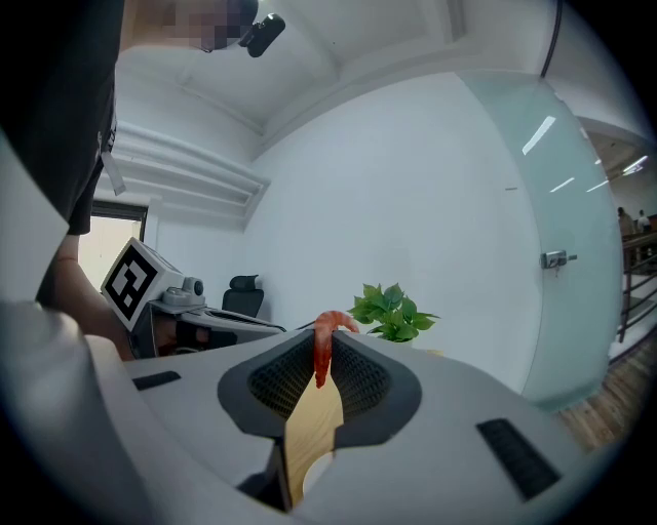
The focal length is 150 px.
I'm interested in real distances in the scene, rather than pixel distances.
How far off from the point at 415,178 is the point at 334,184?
0.553 metres

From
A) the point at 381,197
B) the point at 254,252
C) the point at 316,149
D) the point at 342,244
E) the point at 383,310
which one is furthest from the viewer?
the point at 254,252

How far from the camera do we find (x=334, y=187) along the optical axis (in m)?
1.065

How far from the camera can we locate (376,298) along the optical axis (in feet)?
1.524

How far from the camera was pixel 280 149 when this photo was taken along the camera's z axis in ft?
4.729

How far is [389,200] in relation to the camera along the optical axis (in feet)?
2.797

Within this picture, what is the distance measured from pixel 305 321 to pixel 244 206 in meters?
1.508

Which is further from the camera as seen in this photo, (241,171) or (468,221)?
(241,171)

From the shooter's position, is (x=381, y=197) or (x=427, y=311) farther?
(x=381, y=197)

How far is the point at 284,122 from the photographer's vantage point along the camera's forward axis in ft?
5.195

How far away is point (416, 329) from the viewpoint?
0.410m

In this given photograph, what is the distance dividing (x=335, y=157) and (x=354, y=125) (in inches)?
12.42

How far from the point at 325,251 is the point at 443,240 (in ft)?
2.408

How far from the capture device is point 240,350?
0.066 meters

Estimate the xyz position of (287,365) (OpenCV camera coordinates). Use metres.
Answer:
(-0.021, 0.059, 0.073)

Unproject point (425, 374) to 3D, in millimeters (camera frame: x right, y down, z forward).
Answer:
(41, 48, 48)

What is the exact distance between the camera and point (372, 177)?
911 millimetres

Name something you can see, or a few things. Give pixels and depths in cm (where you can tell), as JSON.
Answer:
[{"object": "shrimp", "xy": [321, 348], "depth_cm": 10.2}, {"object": "glass door", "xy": [543, 226]}]
